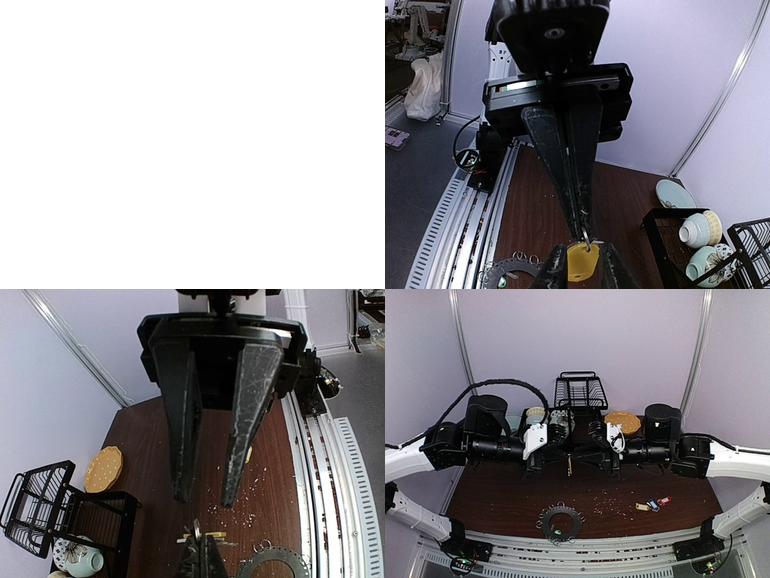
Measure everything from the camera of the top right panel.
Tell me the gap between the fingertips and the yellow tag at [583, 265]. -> About 23 mm from the yellow tag at [583, 265].
